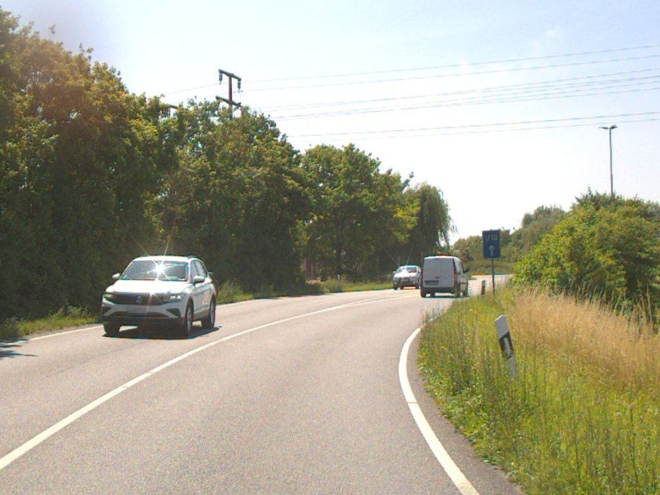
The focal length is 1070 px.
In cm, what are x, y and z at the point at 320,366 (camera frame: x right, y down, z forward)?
(-15, 182, 1719)

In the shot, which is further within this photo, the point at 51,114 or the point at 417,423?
the point at 51,114

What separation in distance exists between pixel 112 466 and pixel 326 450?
1.96 m

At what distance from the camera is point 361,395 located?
1323 cm

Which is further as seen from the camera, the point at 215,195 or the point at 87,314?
the point at 215,195

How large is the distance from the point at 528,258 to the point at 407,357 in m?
12.7

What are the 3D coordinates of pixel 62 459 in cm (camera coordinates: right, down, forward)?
(-213, 162, 836)

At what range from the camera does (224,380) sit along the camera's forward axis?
47.4 feet

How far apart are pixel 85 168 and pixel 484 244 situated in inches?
542

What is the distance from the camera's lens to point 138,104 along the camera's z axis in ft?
109

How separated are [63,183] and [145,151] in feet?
15.2

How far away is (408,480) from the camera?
800 centimetres

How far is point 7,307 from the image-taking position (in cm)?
2605

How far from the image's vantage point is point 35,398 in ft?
39.3

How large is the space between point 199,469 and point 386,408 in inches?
159

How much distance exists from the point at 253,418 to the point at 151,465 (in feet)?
8.99

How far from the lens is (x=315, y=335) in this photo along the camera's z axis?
2373cm

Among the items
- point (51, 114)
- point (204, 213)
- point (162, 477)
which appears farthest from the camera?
point (204, 213)

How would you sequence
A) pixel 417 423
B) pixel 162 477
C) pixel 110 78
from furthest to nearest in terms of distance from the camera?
pixel 110 78
pixel 417 423
pixel 162 477

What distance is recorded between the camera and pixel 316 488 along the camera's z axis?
7607 millimetres

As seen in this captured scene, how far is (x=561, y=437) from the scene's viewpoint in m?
8.10

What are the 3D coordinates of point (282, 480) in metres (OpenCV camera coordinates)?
(-0.35, 1.64, 7.89)
